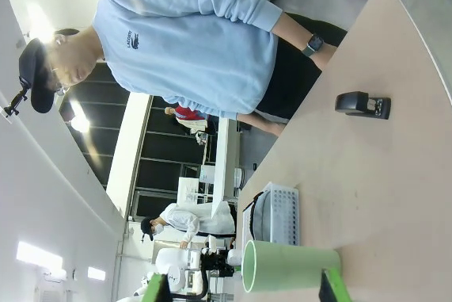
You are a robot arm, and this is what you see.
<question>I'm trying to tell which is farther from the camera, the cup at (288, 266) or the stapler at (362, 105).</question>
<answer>cup</answer>
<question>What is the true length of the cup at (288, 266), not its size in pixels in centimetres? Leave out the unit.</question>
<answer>17.5</answer>
